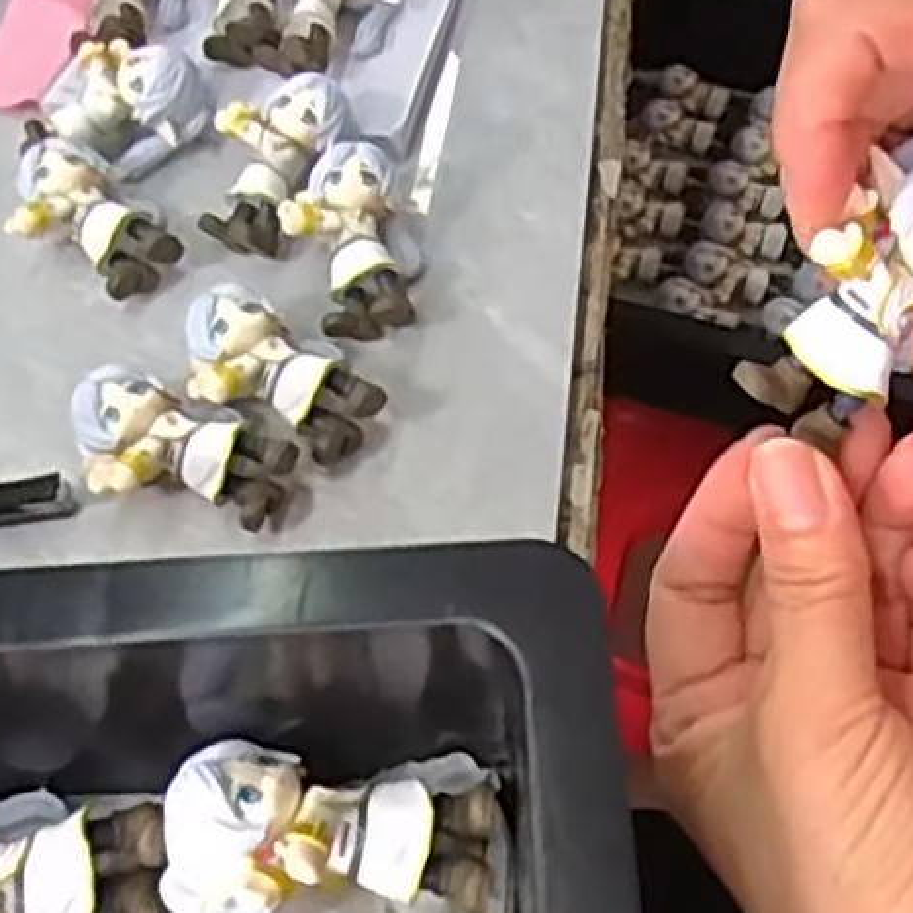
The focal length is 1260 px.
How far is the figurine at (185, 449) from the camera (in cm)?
34.2
